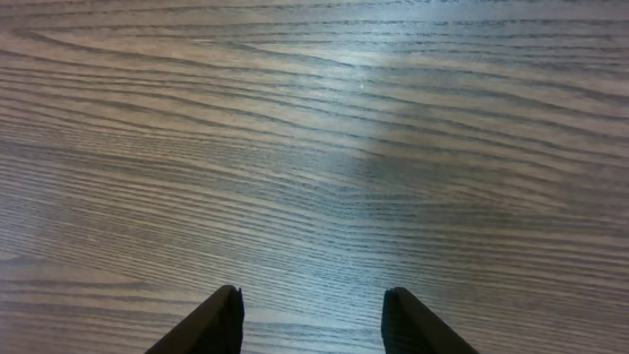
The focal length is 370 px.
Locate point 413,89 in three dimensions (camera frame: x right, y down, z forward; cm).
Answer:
(4.9, -4.4, 18.3)

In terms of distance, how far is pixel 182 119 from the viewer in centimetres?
21.5

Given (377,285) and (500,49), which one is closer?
(500,49)

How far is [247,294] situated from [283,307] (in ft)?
0.083

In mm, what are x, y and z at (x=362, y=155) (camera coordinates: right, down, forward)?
(26, -12, 198)

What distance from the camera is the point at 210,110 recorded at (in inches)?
8.26

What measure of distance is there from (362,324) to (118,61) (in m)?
0.216

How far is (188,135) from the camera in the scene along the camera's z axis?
21.7 centimetres

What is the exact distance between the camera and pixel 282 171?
0.691 feet

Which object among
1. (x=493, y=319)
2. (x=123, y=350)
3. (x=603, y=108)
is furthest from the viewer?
(x=123, y=350)

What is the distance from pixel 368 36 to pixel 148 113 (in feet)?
0.446

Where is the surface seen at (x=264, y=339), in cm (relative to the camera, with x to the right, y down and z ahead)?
(-3.4, 11.0, 24.8)

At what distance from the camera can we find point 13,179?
258 mm

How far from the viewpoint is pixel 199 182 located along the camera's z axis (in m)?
0.225

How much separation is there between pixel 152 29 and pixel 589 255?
0.263 m

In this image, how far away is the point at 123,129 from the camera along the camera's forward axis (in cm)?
22.6

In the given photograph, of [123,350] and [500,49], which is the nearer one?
[500,49]

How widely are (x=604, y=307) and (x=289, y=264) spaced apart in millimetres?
172

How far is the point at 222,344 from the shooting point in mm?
78

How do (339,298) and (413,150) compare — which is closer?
(413,150)

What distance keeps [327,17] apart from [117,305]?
0.249m

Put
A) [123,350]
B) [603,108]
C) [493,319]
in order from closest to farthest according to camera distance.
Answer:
1. [603,108]
2. [493,319]
3. [123,350]

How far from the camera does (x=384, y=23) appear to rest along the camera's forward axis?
0.582ft
